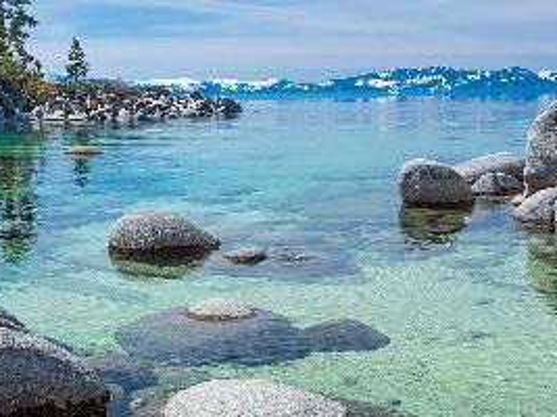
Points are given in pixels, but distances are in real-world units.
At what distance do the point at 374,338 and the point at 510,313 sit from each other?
2360mm

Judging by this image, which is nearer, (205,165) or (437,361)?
(437,361)

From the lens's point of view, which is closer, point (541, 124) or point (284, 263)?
point (284, 263)

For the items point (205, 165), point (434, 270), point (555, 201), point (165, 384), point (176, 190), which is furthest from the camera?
point (205, 165)

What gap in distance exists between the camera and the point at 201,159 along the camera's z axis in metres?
46.0

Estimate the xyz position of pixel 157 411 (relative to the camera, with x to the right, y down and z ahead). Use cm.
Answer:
(-103, 172, 899)

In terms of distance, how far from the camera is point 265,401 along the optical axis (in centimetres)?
772

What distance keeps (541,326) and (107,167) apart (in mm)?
29757

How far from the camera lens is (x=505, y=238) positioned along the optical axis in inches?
788

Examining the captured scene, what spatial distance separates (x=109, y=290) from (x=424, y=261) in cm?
545

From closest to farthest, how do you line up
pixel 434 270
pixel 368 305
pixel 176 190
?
1. pixel 368 305
2. pixel 434 270
3. pixel 176 190

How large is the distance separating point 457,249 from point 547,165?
7088 millimetres

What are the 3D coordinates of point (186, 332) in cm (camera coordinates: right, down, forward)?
(-105, 142, 1215)

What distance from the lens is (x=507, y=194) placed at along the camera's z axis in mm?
27591

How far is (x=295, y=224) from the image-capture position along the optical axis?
74.9ft

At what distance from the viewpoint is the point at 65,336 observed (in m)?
12.2

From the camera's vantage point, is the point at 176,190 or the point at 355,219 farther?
the point at 176,190

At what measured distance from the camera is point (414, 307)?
13903mm

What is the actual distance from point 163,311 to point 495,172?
58.6ft

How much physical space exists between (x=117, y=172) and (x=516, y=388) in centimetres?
2981

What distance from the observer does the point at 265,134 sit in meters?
74.1

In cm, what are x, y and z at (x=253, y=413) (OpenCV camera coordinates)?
(-18, 147, 761)

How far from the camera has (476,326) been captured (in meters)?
12.9
